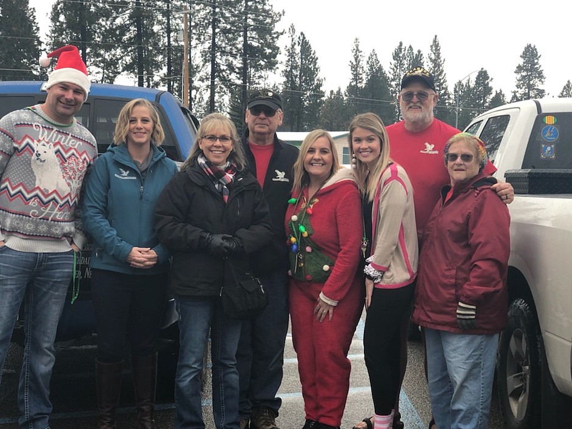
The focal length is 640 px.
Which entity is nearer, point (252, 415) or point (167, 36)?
point (252, 415)

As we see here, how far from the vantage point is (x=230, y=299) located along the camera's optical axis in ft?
11.6

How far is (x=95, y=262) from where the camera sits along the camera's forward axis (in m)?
3.56

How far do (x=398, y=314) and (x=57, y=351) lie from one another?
3.58 m

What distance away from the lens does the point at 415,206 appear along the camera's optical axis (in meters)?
4.02

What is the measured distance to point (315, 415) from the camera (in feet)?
12.5

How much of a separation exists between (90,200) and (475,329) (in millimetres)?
2174

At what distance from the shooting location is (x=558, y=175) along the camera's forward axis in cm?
380

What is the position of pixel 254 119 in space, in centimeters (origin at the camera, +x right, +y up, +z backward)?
(-20, 59, -399)

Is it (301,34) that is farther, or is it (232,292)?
(301,34)

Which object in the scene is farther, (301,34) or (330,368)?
(301,34)

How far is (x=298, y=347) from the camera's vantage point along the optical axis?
388 cm

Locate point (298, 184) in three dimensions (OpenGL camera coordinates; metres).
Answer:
(0.08, 0.18, -3.91)

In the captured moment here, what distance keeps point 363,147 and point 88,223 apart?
1.60 meters

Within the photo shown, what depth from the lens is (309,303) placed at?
3.84 meters

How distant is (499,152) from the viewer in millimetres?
4721

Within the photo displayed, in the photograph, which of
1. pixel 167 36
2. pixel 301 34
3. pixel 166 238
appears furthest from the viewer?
pixel 301 34

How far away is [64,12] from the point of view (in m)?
39.0

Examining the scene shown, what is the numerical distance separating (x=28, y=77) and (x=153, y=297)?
36500mm

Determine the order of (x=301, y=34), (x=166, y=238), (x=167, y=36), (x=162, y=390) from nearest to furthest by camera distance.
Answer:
1. (x=166, y=238)
2. (x=162, y=390)
3. (x=167, y=36)
4. (x=301, y=34)

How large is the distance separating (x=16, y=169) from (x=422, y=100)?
96.4 inches

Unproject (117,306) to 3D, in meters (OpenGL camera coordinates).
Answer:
(-0.93, -0.51, -3.55)

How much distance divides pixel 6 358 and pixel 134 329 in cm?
251
